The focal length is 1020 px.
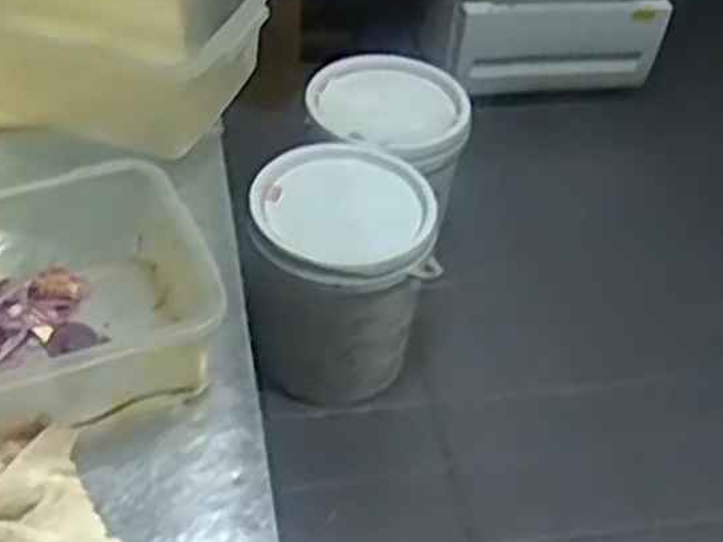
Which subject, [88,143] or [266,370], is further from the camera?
[266,370]

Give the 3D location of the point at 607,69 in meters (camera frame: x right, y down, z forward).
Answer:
(0.541, -0.442, 2.251)

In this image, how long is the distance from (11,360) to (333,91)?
106.6cm

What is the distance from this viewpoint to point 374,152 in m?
1.657

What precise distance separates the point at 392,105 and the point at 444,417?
1.791 feet

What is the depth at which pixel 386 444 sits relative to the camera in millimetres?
1758

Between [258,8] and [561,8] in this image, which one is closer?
[258,8]

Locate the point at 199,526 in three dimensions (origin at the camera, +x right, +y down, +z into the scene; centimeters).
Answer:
(-11.7, 18.4, 73.1)

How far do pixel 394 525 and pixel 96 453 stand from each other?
0.895 meters

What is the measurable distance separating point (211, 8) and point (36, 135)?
10.45 inches

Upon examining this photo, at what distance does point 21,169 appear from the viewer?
998 mm

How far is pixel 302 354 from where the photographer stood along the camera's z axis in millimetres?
1735

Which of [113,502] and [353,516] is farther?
[353,516]

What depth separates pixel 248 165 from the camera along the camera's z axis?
1.599 metres

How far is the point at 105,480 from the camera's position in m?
0.753

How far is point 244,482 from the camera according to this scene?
765mm

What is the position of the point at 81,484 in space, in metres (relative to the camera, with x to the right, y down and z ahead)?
(-0.207, 0.157, 0.749)

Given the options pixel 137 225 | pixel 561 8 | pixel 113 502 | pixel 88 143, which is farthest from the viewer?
pixel 561 8

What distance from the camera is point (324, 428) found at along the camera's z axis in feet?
5.755

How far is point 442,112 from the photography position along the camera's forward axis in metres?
1.763

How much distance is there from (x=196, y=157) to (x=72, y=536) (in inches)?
17.97

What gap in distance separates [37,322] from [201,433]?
17.1 cm

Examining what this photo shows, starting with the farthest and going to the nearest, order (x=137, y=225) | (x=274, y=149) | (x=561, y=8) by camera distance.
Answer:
(x=561, y=8), (x=274, y=149), (x=137, y=225)
